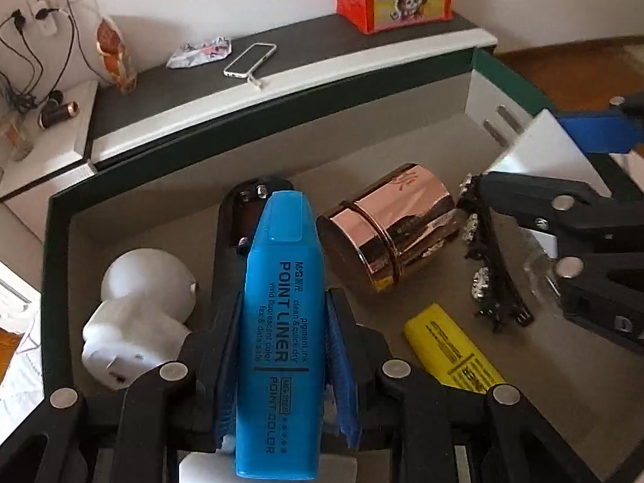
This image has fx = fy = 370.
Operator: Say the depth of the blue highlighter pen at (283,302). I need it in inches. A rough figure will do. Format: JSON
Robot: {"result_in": 4}
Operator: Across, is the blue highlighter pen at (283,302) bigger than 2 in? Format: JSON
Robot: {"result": false}
